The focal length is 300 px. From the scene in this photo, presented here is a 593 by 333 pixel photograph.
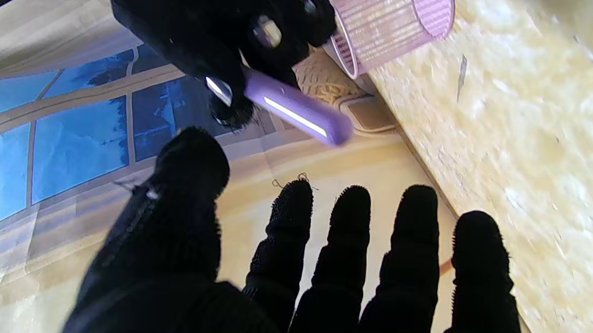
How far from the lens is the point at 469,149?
34.4 centimetres

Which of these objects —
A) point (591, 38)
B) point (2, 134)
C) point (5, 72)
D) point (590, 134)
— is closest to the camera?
point (591, 38)

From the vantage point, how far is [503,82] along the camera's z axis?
24.3 centimetres

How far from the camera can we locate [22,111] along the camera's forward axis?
0.75 meters

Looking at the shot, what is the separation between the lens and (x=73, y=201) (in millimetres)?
583

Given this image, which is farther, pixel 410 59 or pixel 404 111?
pixel 404 111

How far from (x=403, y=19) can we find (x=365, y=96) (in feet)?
1.20

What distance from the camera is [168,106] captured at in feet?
2.31

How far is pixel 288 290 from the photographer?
114mm

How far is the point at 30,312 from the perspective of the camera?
1.589ft

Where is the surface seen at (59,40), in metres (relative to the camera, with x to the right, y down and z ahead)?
(-0.791, -0.420, 1.035)

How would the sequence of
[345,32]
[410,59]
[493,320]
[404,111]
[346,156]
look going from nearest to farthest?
[493,320] < [345,32] < [410,59] < [404,111] < [346,156]

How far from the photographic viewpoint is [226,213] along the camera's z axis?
0.52 m

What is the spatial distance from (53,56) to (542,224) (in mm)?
1332

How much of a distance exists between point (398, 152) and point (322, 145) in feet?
0.48

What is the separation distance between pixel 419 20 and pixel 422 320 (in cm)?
31.9

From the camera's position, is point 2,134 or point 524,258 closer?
point 524,258

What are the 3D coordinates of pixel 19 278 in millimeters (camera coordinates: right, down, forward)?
(-482, 196, 518)

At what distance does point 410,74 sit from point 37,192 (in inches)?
28.68

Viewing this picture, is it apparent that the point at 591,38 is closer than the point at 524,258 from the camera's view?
Yes

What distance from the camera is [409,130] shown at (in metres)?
0.53

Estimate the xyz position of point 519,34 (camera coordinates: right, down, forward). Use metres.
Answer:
(0.157, -0.093, 0.207)

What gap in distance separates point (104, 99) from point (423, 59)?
72.9 cm
